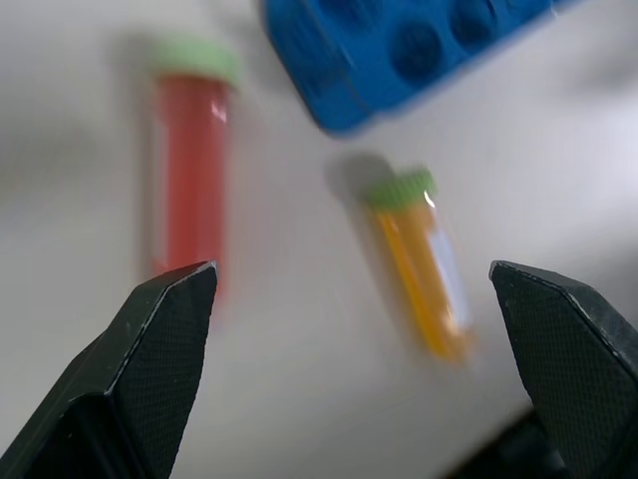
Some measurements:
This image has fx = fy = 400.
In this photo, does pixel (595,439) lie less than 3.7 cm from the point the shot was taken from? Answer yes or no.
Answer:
No
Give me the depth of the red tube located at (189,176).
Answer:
The depth is 15.2 cm.
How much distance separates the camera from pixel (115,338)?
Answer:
I'd say 6.4 cm.
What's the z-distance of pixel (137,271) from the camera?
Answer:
It's about 16.4 cm away.
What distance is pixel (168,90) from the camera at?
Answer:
14.9 cm.
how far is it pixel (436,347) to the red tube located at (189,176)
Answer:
Close to 15.1 cm.
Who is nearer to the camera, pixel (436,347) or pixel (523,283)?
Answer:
Pixel (523,283) is closer.
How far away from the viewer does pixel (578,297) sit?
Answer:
About 7.1 cm.
